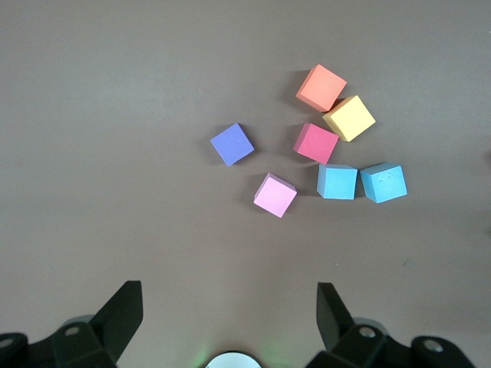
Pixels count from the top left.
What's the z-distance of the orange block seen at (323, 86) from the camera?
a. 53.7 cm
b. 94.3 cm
a

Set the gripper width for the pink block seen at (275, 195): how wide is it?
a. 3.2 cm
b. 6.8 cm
b

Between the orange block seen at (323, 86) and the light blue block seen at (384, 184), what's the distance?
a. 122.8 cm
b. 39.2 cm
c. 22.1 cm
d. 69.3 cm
c

